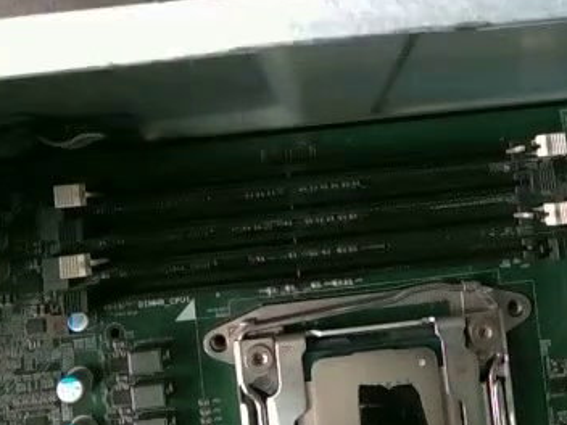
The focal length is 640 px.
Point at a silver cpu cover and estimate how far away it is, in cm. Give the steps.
Pixel: (303, 358)
Edges: (238, 374), (512, 382)
Span in pixels = sqrt((512 - 238)^2 + (382 - 374)^2) = 274 px
Physical span ≈ 8.4 cm
Depth = focal length * physical span / span in pixels = 640 * 8.4 / 274 = 19.6 cm
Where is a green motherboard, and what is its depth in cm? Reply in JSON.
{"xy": [89, 266], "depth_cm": 18.5}
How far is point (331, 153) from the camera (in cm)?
20.4
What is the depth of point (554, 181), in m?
0.19
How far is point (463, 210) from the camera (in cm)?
20.1
